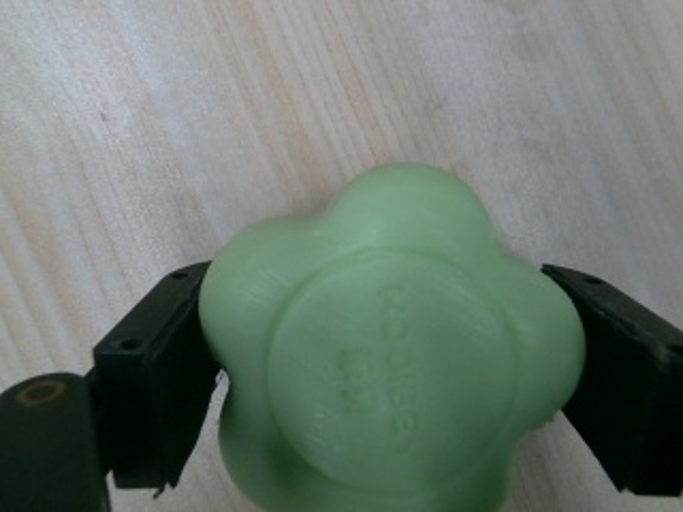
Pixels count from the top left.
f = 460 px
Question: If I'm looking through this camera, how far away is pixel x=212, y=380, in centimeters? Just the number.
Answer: 8.5

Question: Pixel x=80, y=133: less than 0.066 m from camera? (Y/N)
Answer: N

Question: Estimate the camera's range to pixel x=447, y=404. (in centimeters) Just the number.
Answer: 6.2

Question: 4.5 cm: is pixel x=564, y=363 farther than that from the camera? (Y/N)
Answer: Y

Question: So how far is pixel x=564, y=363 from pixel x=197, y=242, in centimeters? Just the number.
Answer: 7.6

